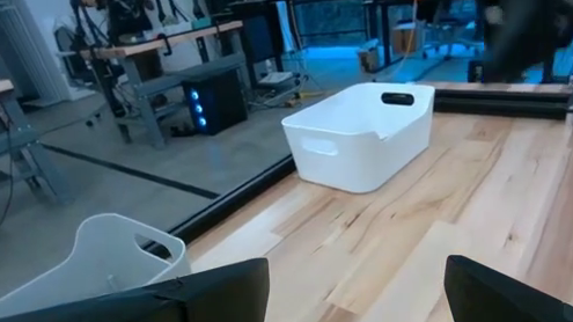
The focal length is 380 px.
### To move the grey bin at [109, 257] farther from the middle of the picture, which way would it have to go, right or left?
Left

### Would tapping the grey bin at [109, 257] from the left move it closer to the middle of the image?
Yes

